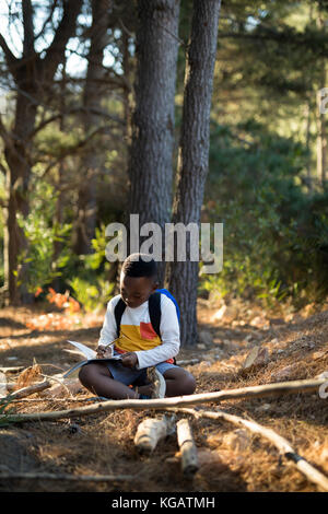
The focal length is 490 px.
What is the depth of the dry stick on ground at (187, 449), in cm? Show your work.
Edges: (183, 418), (191, 474)
True size ≈ 25.1 cm
Size in the image = sqrt((191 - 183)^2 + (474 - 418)^2) = 57 px
Distance from the camera = focal length * true size / size in the image = 490 * 25.1 / 57 = 215.8 cm
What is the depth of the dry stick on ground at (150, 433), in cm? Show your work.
Edges: (135, 433), (169, 433)
True size ≈ 16.5 cm
Size in the image = 169 - 135 = 34 px
Distance from the camera = focal length * true size / size in the image = 490 * 16.5 / 34 = 237.8 cm
